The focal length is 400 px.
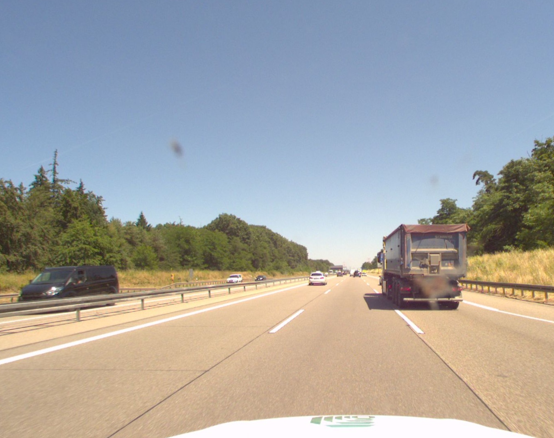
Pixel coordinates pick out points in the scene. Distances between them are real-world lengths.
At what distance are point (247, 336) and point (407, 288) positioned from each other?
722 centimetres

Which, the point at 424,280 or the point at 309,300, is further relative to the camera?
the point at 309,300

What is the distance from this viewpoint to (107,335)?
1011cm

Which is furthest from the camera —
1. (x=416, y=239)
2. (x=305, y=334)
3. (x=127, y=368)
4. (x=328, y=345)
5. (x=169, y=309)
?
(x=169, y=309)

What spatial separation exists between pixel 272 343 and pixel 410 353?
2.93 meters

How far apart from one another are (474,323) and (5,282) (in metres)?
39.5

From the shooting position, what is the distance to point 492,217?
58399 mm

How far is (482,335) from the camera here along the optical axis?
329 inches

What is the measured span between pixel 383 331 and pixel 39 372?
6853 millimetres

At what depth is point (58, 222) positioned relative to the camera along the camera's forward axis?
77977 millimetres

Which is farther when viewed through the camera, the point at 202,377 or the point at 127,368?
the point at 127,368

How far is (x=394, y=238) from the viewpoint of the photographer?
17.4 metres

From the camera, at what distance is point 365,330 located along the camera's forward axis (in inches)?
378

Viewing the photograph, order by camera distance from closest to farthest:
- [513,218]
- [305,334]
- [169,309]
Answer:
[305,334] → [169,309] → [513,218]

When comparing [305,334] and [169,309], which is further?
[169,309]

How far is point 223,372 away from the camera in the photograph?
19.7 ft

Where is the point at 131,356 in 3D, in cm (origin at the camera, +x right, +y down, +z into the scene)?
(-256, 248, 747)

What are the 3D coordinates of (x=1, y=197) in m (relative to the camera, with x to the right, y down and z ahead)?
(-32.30, -2.10, 54.12)

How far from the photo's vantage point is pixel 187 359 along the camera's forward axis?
693 centimetres

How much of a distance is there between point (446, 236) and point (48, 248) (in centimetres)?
6513

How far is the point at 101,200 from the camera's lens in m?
84.8

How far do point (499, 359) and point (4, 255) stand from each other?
58.6 m

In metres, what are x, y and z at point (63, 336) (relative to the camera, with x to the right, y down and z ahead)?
(-5.02, 2.84, 10.21)
